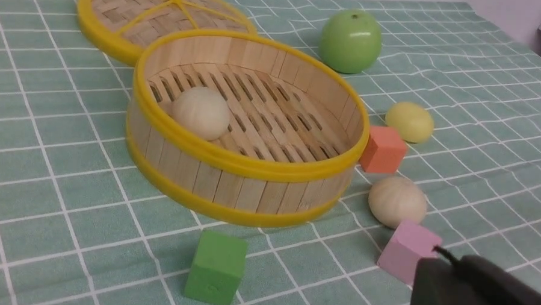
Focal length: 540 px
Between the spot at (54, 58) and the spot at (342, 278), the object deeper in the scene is the spot at (54, 58).
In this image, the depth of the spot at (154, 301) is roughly 14.4 inches.
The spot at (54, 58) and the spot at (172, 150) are 8.6 inches apart.
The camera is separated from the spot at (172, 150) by 16.7 inches.
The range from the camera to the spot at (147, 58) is 19.3 inches.
